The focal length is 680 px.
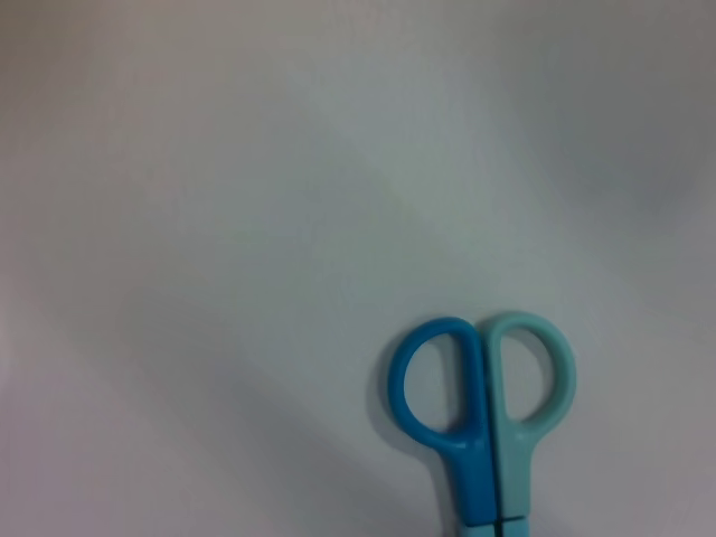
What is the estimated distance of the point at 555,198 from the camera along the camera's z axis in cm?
19.7

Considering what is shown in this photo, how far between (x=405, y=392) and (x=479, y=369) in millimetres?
21

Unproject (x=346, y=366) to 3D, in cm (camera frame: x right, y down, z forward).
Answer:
(-0.1, 2.6, 18.4)

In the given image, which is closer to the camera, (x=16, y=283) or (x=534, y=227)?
(x=16, y=283)

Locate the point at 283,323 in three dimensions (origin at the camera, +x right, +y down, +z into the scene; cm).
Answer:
(-1.8, 1.4, 18.2)

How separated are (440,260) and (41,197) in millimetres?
105

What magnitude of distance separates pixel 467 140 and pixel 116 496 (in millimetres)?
132

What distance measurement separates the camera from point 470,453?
0.184 meters

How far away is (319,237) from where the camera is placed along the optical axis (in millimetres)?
184

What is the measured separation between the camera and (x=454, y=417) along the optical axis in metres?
0.190

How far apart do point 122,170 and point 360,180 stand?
0.062m

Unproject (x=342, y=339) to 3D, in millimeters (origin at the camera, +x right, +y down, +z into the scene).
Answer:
(-2, 19, 184)

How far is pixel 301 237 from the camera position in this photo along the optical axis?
0.183 m

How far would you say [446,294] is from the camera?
0.624ft

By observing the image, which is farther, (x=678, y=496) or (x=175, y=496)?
(x=678, y=496)

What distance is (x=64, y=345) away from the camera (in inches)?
6.75

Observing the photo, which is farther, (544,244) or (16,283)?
(544,244)

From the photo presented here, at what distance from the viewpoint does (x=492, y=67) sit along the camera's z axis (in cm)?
19.5

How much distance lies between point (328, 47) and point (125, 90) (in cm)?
5.4

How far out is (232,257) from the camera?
7.08 inches

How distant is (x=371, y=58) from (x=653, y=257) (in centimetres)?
10.1
